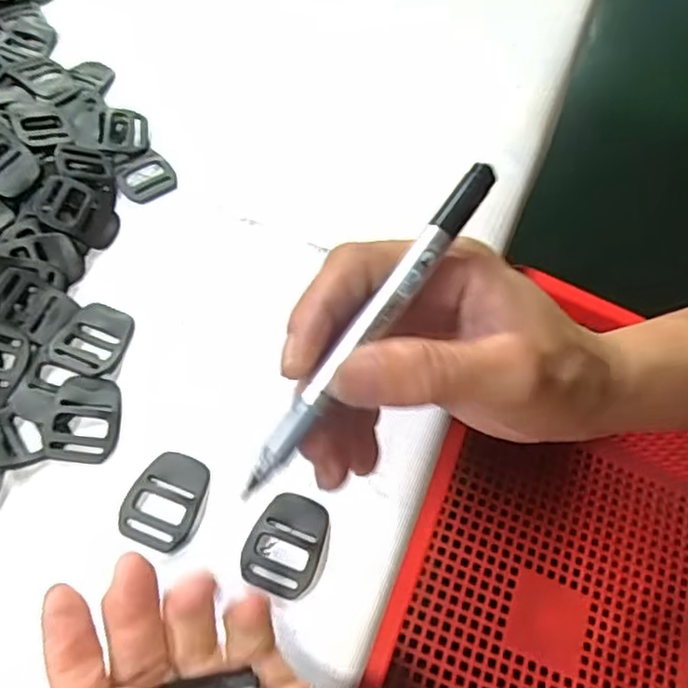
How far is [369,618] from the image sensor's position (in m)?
0.26

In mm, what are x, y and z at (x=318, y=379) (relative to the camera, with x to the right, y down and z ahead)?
(-7, 10, 190)

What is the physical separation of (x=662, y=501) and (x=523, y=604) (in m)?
0.13

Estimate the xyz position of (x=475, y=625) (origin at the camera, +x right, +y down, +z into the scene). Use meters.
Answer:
(0.075, 0.161, 0.378)

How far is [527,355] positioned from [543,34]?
3.335 feet

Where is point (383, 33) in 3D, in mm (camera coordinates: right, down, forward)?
(56, -439, 932)

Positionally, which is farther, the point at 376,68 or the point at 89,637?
the point at 376,68

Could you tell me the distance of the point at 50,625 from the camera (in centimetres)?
18.8

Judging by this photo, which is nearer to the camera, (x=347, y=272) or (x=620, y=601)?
(x=347, y=272)

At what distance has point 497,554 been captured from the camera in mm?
399

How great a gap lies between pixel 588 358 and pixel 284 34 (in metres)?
0.84

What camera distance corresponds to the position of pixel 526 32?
3.340 feet

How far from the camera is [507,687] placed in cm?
36.7

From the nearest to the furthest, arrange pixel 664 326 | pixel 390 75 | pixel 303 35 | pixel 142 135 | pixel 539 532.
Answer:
pixel 664 326
pixel 142 135
pixel 539 532
pixel 303 35
pixel 390 75

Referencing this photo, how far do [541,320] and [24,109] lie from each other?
30.6 centimetres

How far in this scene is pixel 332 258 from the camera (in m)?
0.20

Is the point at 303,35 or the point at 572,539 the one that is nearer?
the point at 572,539

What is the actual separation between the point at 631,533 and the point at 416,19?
2.546ft

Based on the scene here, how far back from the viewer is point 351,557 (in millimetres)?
264

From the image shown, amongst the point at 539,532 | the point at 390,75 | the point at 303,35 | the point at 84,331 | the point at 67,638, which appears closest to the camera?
the point at 67,638

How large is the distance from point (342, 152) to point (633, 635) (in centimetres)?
91.3

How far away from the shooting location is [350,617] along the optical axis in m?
0.25

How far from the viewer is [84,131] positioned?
0.36 meters
